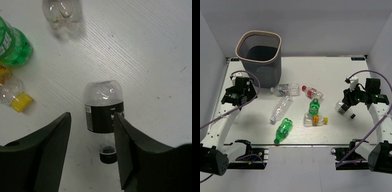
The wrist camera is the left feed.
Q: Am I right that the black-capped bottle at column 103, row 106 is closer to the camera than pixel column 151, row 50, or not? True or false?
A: True.
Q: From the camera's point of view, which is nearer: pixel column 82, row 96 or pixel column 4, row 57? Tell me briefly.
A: Pixel column 4, row 57, by the look of it.
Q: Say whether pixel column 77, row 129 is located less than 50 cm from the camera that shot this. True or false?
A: True.
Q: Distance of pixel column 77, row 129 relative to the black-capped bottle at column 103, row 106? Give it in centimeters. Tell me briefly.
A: Looks like 9 cm.
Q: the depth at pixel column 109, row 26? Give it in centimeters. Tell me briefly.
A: Roughly 28 cm from the viewpoint.
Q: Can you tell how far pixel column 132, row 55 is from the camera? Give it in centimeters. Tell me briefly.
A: Its depth is about 28 cm.
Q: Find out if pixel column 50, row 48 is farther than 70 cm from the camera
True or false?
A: False.
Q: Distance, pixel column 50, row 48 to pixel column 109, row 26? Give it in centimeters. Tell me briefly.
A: Somewhere around 12 cm.
